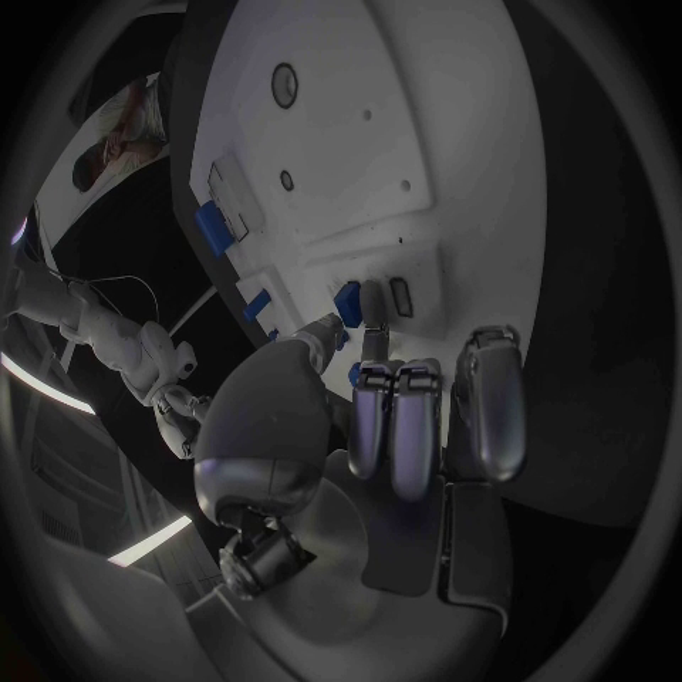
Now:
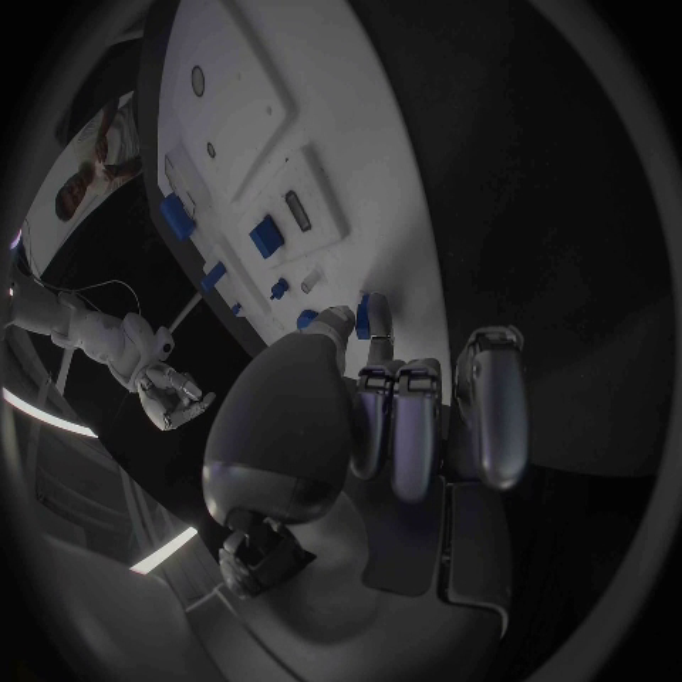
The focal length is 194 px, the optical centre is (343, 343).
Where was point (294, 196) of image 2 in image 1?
[404, 286]
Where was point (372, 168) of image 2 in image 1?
[495, 296]
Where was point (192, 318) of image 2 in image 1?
[204, 313]
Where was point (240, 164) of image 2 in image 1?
[333, 217]
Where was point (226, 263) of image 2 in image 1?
[272, 293]
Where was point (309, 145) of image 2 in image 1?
[436, 243]
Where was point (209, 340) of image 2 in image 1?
[220, 336]
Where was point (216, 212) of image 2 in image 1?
[270, 241]
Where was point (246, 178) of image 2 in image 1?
[336, 234]
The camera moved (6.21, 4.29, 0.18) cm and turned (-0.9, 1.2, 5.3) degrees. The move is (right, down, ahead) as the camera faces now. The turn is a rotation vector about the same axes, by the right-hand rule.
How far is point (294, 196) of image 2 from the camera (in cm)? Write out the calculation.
Same point in image 1: (404, 286)
Lens distortion: too large to triangulate
Depth ≈ 10.8 cm
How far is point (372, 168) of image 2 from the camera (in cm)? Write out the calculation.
Same point in image 1: (495, 296)
Lens distortion: too large to triangulate
Depth ≈ 8.3 cm
